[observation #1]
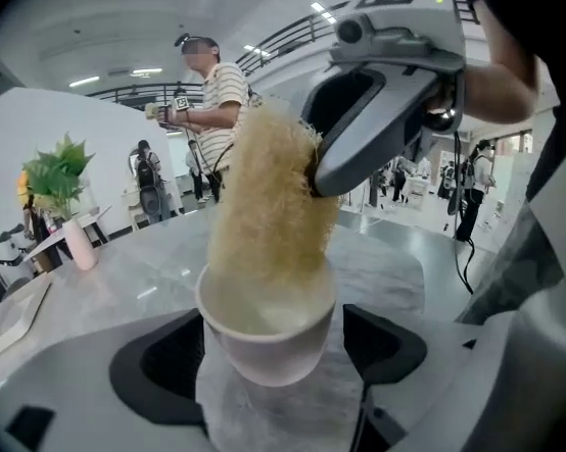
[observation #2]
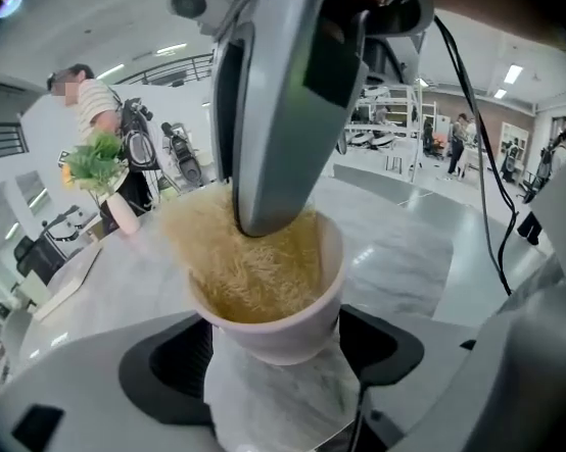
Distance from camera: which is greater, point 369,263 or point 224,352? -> point 369,263
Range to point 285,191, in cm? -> 6.6
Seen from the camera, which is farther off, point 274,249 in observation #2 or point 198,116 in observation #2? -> point 198,116 in observation #2
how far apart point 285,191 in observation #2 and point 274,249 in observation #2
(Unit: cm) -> 3.0
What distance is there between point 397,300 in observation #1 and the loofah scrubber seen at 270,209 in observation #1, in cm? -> 19.8
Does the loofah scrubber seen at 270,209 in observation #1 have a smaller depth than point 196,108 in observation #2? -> yep
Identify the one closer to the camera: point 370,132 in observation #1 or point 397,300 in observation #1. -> point 370,132 in observation #1
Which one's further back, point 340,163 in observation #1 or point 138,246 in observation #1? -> point 138,246 in observation #1
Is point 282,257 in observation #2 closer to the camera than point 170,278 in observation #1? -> yep
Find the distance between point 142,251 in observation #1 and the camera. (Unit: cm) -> 27.5
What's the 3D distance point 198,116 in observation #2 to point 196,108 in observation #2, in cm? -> 19.4
